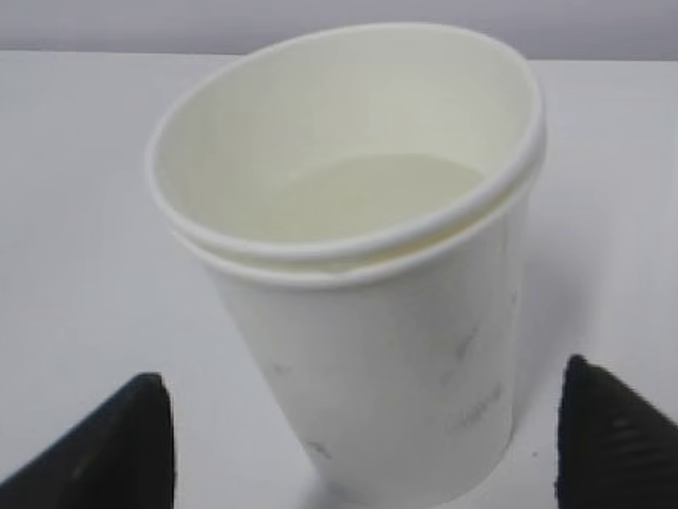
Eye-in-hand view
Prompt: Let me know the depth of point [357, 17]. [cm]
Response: 36.0 centimetres.

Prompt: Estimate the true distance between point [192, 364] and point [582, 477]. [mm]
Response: 140 millimetres.

